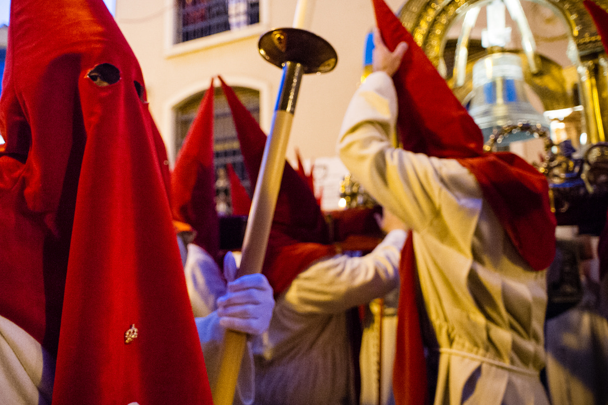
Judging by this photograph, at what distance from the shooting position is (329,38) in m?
4.99

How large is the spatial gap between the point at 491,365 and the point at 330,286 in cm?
55

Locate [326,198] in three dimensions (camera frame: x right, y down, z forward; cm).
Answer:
(22, -4, 410)

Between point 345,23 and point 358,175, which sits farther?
point 345,23

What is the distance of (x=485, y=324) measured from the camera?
127 cm

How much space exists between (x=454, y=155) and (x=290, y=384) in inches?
42.7

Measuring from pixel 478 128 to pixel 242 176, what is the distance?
4598 millimetres

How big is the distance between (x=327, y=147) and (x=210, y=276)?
352 cm

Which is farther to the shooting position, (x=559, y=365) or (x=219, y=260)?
(x=559, y=365)

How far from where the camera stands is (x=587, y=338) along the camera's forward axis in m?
2.46

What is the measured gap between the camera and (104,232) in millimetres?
574

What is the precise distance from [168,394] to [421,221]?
0.93 m

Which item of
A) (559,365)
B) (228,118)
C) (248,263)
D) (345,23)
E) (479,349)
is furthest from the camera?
(228,118)

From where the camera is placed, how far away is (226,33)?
18.8 feet

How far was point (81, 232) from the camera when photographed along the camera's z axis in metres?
0.56

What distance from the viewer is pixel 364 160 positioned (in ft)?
4.22

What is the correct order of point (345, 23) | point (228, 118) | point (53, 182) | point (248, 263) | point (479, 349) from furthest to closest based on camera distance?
point (228, 118), point (345, 23), point (479, 349), point (248, 263), point (53, 182)

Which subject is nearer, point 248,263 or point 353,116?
point 248,263

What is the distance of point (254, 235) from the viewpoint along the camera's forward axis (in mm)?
870

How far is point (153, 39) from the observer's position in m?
6.16

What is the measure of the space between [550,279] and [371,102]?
1.32 meters

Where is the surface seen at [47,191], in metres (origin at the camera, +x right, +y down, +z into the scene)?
(-0.42, -0.02, 0.63)

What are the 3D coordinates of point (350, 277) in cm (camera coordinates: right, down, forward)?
(17, 27, 145)
